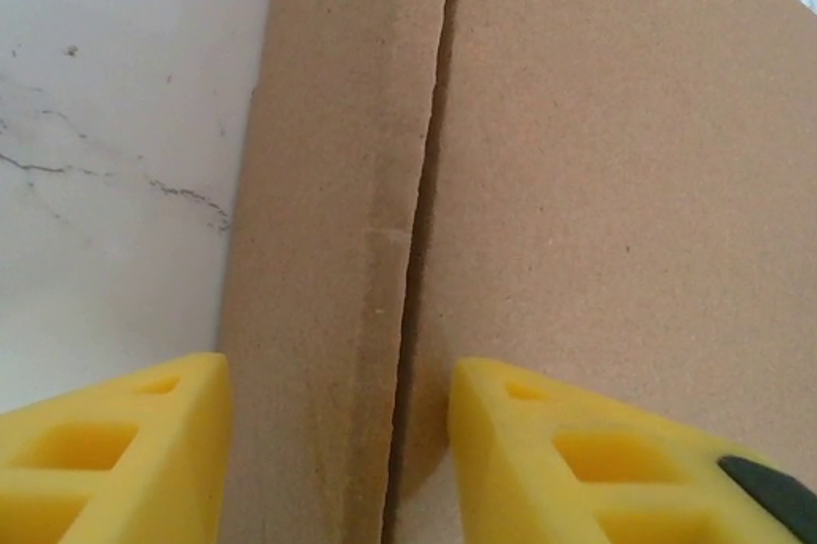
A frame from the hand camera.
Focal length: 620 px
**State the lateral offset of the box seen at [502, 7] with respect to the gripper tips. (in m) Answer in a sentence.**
Measured sideways from the fingers, the position of the box seen at [502, 7] is 0.025 m to the right.

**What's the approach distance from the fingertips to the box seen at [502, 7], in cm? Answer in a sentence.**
Looking down the gripper's axis, the fingertips are behind the box seen at [502, 7] by 3.2 cm.

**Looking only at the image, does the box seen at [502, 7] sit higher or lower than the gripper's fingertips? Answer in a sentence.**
The box seen at [502, 7] is higher in the image.

